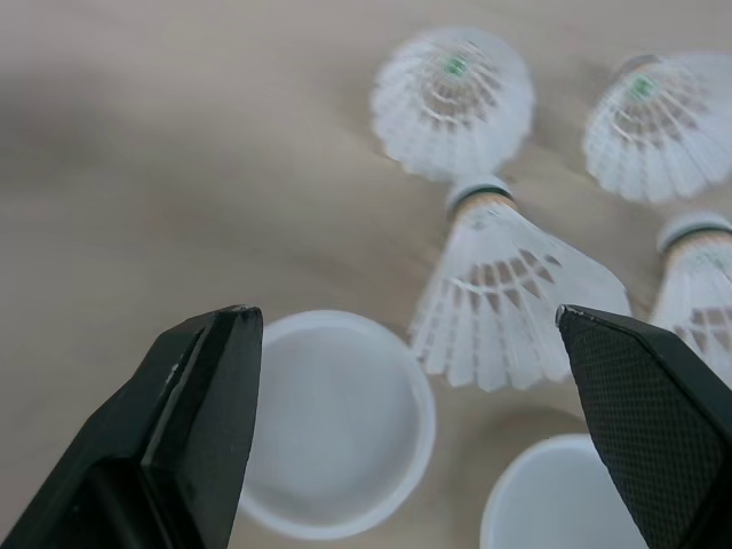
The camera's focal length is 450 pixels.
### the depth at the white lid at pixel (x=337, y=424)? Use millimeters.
132 mm.

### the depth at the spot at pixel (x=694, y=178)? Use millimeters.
174 mm.

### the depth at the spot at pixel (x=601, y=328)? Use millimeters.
84 mm.

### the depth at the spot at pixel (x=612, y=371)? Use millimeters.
80 mm.

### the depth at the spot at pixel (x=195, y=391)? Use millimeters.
63 mm.

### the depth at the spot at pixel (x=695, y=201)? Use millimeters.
179 mm.

